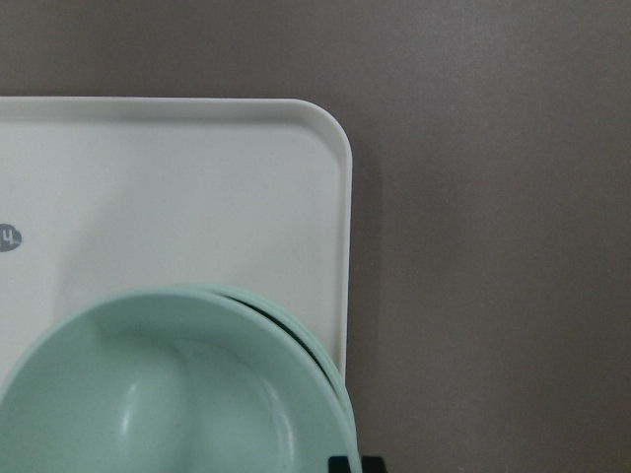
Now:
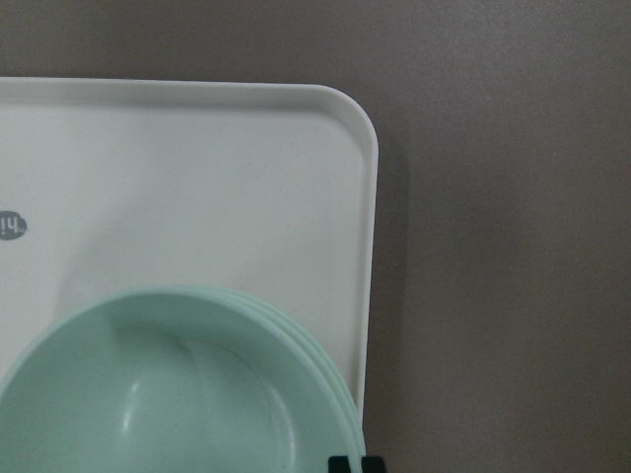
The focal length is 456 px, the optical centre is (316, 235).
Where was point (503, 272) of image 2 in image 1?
[469, 268]
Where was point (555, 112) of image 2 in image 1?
[513, 120]
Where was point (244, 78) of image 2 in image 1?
[225, 93]
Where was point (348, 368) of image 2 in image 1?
[330, 360]
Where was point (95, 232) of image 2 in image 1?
[88, 241]
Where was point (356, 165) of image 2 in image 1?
[332, 172]
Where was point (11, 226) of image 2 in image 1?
[6, 238]
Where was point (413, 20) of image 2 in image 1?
[382, 36]
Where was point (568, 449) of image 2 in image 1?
[532, 428]
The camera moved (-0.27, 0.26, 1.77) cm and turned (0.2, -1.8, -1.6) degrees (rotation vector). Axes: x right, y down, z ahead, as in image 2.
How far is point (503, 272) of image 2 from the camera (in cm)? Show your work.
Same point in image 1: (469, 268)
Lens distortion: small
Corrected for the turn = (469, 268) rotated by (-0.2, 1.8, 1.6) degrees = (484, 274)
Shift in x = 484 - 503 = -19 px
Pixels from centre = 484 - 316 = 168 px
Depth = (focal length * move right - pixels from centre * move ahead) / shift = (456 * (-0.27) - 168 * 1.77) / (-19) = (-123.12 - 297.36) / (-19) = -420.48 / (-19) = 22.1 cm
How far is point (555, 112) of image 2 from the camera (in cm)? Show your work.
Same point in image 1: (513, 120)
Lens distortion: small
Corrected for the turn = (513, 120) rotated by (-0.2, 1.8, 1.6) degrees = (533, 126)
Shift in x = 533 - 555 = -22 px
Pixels from centre = 533 - 316 = 217 px
Depth = (focal length * move right - pixels from centre * move ahead) / shift = (456 * (-0.27) - 217 * 1.77) / (-22) = (-123.12 - 384.09) / (-22) = -507.21 / (-22) = 23.1 cm
